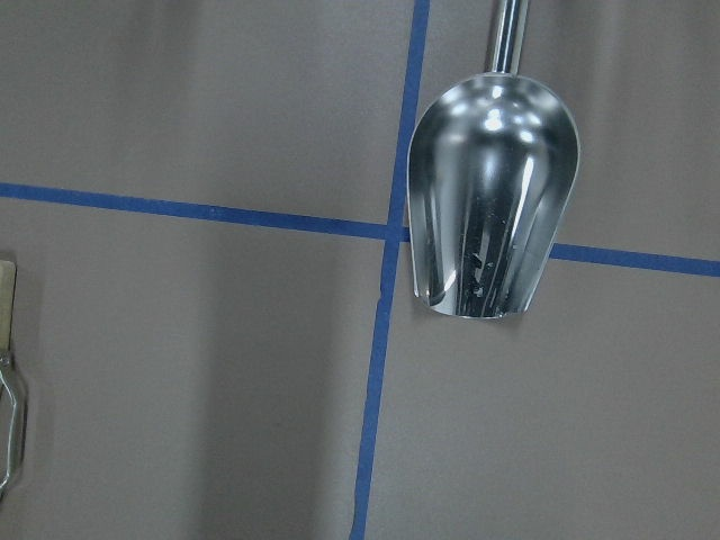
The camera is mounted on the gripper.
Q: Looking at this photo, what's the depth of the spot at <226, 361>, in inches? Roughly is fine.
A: 14
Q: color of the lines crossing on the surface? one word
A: blue
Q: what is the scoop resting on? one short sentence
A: The scoop is resting on a gray surface marked with blue lines.
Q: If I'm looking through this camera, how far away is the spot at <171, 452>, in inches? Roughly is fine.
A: 14
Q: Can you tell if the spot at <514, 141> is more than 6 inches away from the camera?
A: Yes.
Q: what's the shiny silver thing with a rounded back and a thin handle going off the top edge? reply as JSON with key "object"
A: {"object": "metal scoop"}
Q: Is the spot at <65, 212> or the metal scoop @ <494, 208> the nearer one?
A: metal scoop @ <494, 208>
